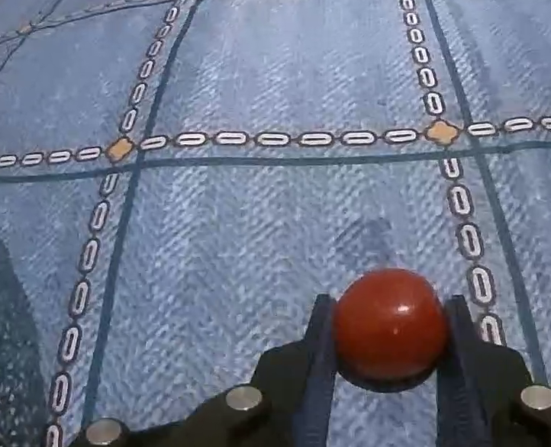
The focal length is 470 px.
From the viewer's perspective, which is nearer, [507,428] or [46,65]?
[507,428]

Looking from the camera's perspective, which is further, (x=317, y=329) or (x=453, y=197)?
(x=453, y=197)

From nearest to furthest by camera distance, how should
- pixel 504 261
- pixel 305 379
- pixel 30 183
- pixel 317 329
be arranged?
pixel 305 379, pixel 317 329, pixel 504 261, pixel 30 183

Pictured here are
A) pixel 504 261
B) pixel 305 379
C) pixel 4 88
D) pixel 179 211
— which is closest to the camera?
pixel 305 379

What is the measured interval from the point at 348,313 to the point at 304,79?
4.53 inches

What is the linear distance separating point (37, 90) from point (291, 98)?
14.1 cm

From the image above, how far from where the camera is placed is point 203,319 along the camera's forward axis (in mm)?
135

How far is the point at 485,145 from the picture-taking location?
0.158 metres

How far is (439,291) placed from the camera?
0.427 ft

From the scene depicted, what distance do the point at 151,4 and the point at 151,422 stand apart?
0.757ft

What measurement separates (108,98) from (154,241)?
88 millimetres

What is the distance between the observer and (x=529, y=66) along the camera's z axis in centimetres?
18.1

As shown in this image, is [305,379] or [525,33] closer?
[305,379]

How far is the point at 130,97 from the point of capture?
0.202 m

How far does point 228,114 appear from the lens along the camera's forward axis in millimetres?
184

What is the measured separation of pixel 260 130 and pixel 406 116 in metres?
0.057

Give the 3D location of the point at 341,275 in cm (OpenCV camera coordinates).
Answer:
(1.9, 1.6, 13.8)

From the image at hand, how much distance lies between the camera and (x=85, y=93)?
0.688ft

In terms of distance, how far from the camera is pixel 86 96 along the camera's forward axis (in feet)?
0.682

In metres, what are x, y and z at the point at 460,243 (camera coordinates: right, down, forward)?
(0.057, 0.007, 0.138)

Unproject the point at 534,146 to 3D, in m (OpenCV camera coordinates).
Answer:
(0.095, -0.028, 0.154)

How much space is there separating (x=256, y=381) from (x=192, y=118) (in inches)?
4.84

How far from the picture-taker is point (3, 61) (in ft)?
0.822
